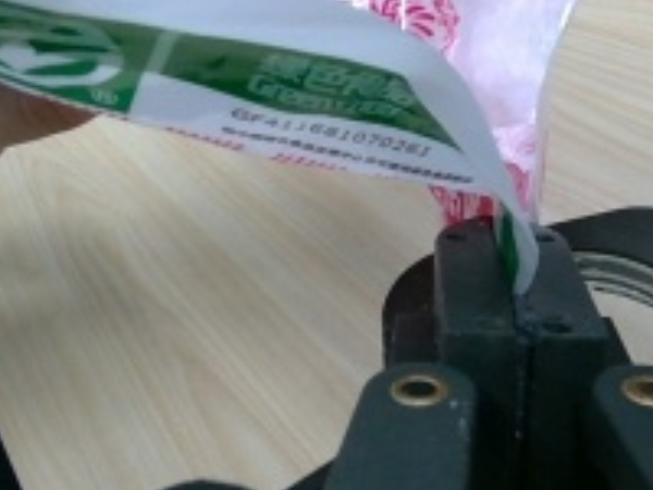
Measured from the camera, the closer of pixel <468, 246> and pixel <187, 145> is pixel <468, 246>.
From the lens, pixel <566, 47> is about 34 centimeters away.
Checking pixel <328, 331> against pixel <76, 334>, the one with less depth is pixel <328, 331>.
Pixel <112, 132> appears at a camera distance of 42 centimeters.
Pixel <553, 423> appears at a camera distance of 8 centimeters.
